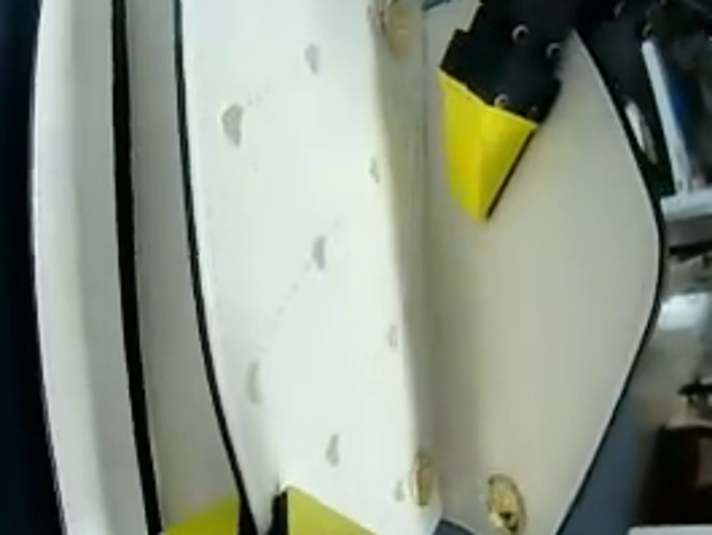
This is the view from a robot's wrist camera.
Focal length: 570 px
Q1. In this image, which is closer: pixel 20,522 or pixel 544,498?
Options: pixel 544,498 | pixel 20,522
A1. pixel 20,522

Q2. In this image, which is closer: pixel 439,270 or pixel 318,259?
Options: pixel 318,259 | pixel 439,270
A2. pixel 318,259

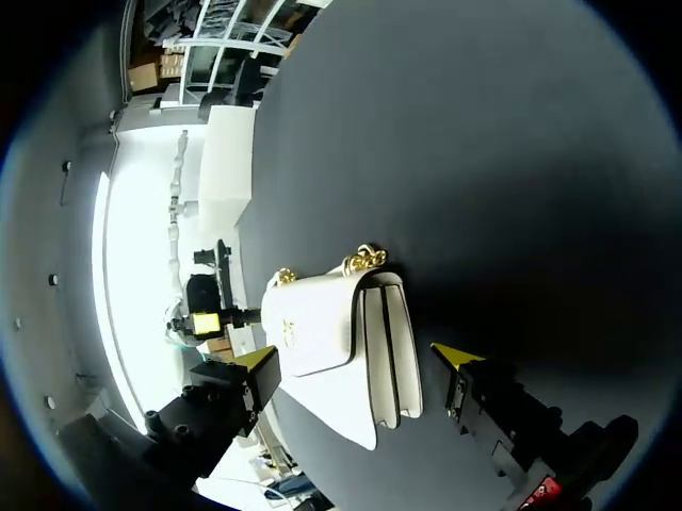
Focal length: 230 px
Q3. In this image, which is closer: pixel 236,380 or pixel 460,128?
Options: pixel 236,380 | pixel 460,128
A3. pixel 236,380

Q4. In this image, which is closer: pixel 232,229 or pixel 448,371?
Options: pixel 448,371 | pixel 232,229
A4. pixel 448,371

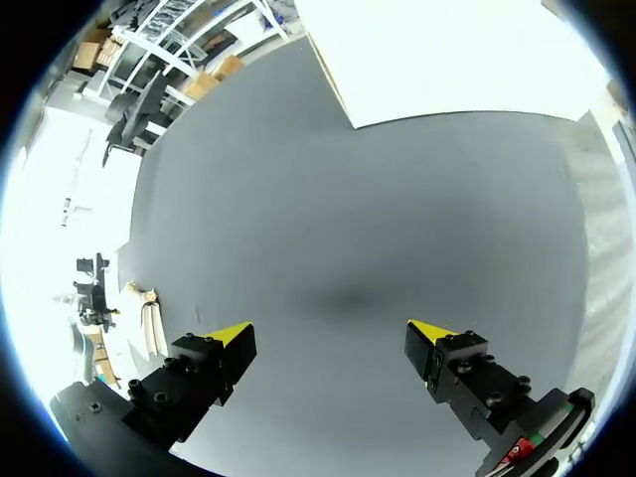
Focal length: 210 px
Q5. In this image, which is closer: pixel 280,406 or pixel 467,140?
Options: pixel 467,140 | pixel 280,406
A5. pixel 467,140

